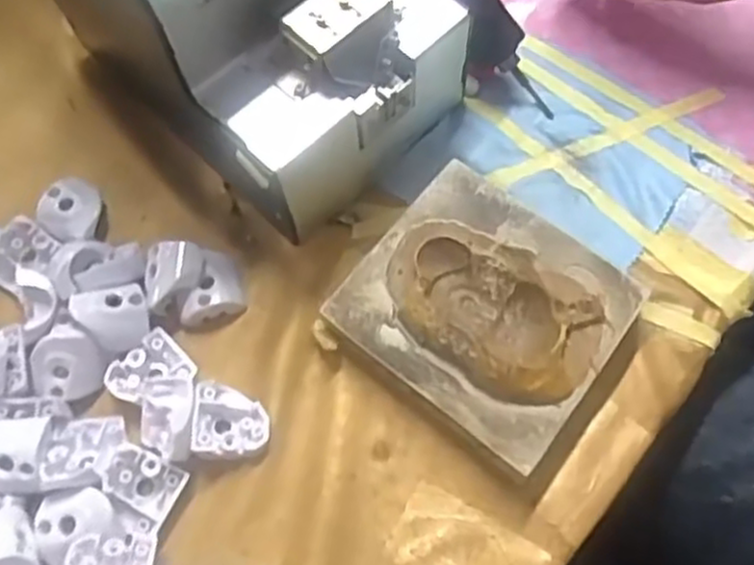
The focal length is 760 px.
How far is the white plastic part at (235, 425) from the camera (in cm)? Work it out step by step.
Opposite edges: (192, 422), (270, 422)
Real size ≈ 3.5 cm
Size in pixels = 270 − 192 = 78 px
Distance from the camera = focal length × real size ÷ size in pixels = 760 × 3.5 ÷ 78 = 34.1 cm
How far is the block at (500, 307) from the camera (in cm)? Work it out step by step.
Opposite edges: (387, 229), (599, 408)
Real size ≈ 12.9 cm
Size in pixels = √((599 − 387)² + (408 − 229)²) = 277 px
Distance from the camera = focal length × real size ÷ size in pixels = 760 × 12.9 ÷ 277 = 35.4 cm
